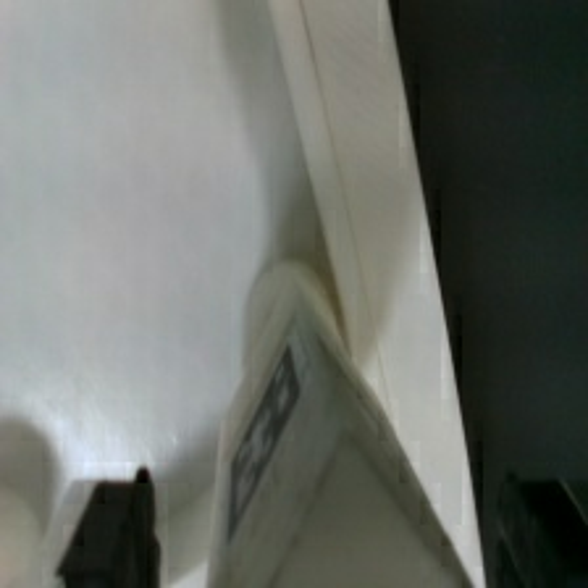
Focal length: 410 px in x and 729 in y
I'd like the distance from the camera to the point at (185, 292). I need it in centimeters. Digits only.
14.2
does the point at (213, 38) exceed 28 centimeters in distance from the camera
No.
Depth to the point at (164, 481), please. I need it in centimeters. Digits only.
15.4
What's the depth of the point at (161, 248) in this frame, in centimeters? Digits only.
13.9
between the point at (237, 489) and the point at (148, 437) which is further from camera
point at (148, 437)
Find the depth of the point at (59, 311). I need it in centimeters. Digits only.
13.9
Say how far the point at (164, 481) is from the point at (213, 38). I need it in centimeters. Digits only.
9.1
